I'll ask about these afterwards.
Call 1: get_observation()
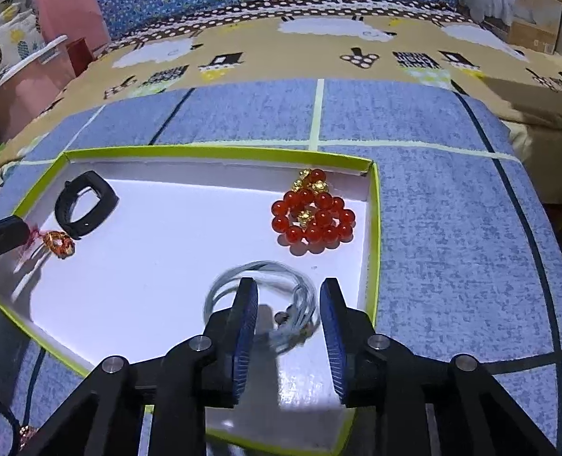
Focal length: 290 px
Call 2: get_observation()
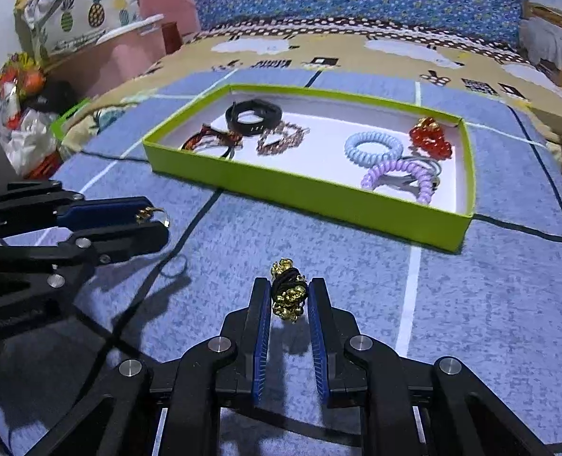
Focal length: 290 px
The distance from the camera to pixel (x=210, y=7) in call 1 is 98.9 cm.
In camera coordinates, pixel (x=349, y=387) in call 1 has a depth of 6.8 cm.
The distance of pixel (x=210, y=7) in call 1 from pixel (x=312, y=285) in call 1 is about 134.8 cm.
